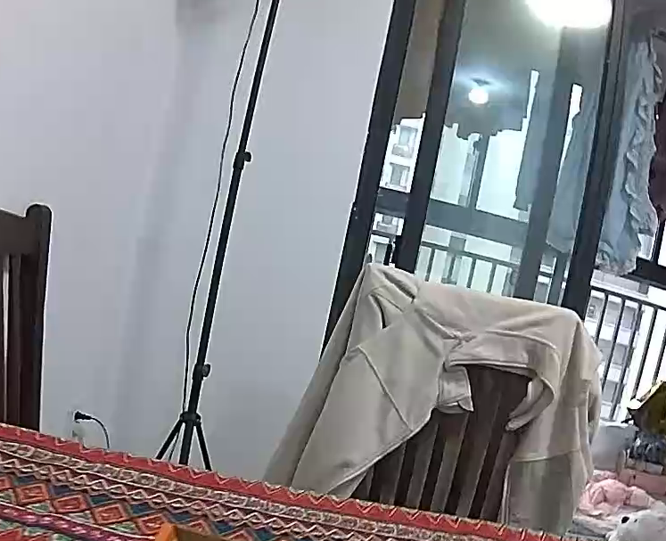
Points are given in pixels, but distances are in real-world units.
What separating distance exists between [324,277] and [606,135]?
1.079m

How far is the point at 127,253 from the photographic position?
1.690 m

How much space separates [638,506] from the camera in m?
3.043

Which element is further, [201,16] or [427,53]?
[427,53]

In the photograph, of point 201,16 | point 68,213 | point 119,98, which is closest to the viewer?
point 68,213

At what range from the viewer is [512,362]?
1.181 metres

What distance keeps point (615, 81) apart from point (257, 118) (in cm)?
121.6

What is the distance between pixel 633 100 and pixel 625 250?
2.073 ft

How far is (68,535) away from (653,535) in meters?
2.867

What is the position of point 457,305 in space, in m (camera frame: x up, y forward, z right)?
(-0.060, 1.213, 0.229)

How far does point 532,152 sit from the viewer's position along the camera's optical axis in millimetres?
2125

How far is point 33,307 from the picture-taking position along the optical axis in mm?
1068

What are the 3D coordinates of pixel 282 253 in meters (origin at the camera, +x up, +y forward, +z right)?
(0.048, 1.849, -0.140)

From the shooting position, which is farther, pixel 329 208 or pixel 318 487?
pixel 329 208

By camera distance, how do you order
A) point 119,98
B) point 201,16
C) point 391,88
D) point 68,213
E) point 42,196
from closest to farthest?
1. point 42,196
2. point 68,213
3. point 119,98
4. point 201,16
5. point 391,88

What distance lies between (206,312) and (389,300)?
26.40 inches

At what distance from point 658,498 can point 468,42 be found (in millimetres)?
2777

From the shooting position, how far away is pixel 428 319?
1.201 meters

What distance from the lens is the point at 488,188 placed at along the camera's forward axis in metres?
2.129

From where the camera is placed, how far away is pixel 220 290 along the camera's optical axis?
1.789 meters

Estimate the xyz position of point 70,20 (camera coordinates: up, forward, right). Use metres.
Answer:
(0.473, 1.092, -0.461)

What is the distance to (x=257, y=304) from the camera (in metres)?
1.828
